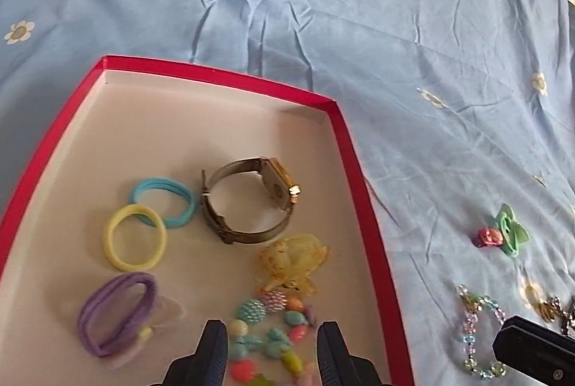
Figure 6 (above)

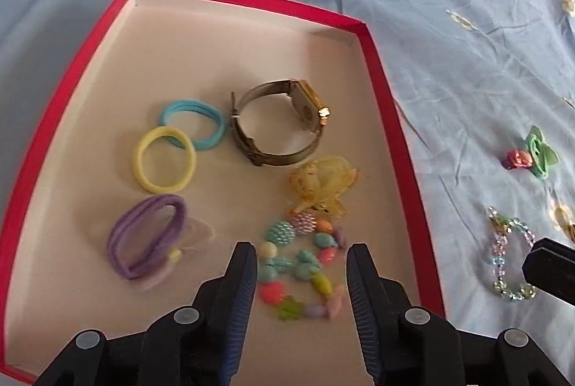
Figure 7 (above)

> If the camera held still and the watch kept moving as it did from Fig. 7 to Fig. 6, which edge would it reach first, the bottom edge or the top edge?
the bottom edge
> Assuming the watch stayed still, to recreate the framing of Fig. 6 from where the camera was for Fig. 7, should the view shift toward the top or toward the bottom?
toward the top
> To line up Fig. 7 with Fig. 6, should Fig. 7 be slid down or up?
down
